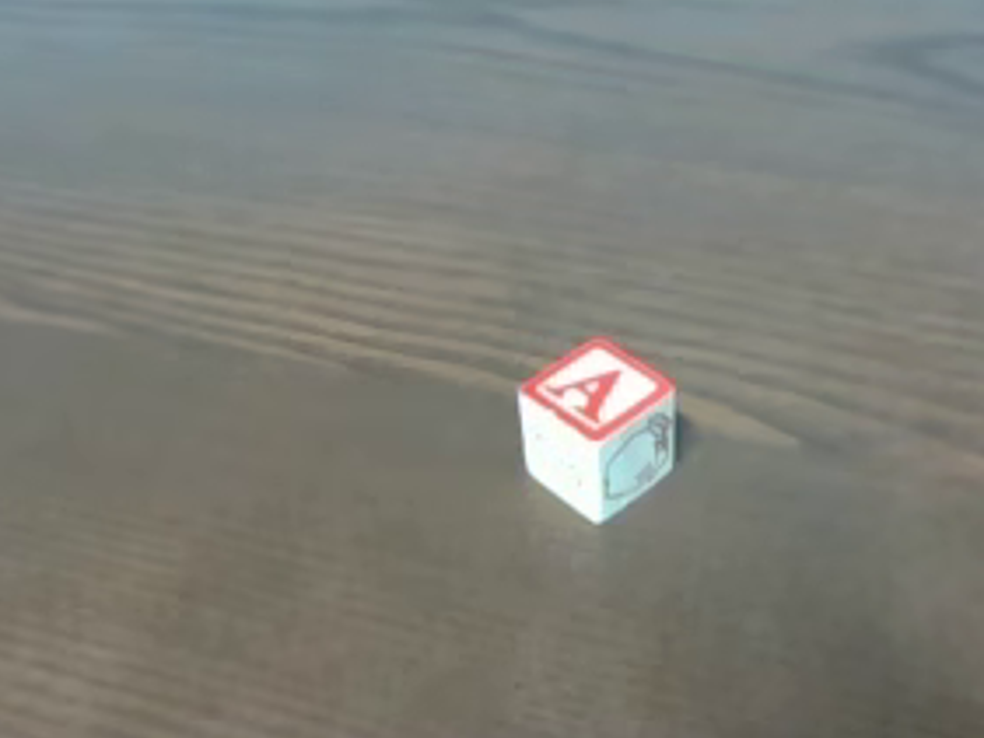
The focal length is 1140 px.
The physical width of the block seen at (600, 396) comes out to 1.6 inches.
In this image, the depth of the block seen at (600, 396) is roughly 11.4 inches.
